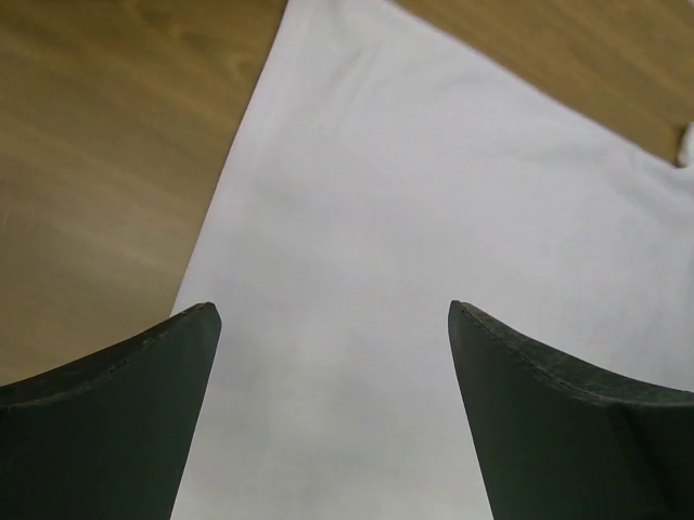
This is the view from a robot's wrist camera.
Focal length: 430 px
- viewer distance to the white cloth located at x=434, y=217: 28.1 centimetres
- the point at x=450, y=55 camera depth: 30.0 centimetres
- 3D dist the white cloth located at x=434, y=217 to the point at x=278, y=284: 11.3 centimetres
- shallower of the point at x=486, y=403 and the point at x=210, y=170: The point at x=486, y=403
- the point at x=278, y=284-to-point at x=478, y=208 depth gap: 5.0 centimetres
